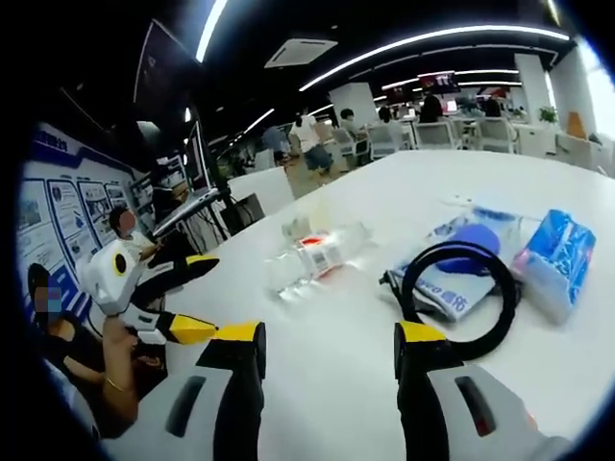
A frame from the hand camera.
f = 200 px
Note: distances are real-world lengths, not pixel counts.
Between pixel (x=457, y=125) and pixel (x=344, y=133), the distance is 6.8 ft.
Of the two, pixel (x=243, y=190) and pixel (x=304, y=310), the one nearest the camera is pixel (x=304, y=310).
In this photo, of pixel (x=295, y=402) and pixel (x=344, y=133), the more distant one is pixel (x=344, y=133).
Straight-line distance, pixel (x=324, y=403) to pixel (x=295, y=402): 0.1 ft.
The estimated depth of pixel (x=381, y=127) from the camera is 9.5 ft.
